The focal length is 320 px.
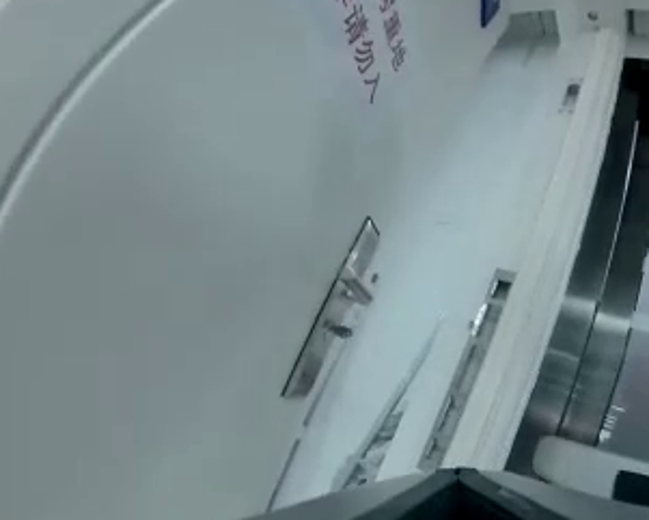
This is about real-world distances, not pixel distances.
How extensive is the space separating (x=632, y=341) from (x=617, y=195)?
0.494m

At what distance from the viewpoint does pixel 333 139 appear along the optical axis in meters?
0.456

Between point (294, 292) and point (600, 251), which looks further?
point (600, 251)

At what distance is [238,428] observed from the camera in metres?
0.466

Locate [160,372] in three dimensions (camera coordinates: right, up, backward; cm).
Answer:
(-17.6, -10.8, -33.6)

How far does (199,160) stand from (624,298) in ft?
3.247

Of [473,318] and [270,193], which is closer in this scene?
[270,193]

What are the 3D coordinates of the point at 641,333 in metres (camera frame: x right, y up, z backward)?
(0.809, -0.168, -0.560)

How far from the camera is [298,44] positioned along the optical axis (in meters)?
0.346

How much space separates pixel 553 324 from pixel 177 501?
653mm

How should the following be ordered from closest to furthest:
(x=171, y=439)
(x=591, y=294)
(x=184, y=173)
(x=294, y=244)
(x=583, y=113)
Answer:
(x=184, y=173) < (x=171, y=439) < (x=294, y=244) < (x=583, y=113) < (x=591, y=294)

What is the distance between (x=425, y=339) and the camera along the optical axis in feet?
2.809

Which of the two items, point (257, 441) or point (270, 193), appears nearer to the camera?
point (270, 193)

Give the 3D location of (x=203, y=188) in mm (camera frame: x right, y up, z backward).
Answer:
(-116, 68, -327)

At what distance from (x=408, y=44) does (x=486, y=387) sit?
0.580m

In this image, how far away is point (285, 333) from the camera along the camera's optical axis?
51.0 centimetres

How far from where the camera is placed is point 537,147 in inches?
23.74

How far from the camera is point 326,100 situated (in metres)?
0.416

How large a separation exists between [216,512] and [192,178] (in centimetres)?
48.1

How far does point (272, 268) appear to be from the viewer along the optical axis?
0.446 metres

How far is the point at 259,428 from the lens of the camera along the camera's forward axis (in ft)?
1.686

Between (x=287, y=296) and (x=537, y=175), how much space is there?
0.526 metres

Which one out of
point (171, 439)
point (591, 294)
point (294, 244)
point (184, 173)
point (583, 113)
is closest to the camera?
point (184, 173)
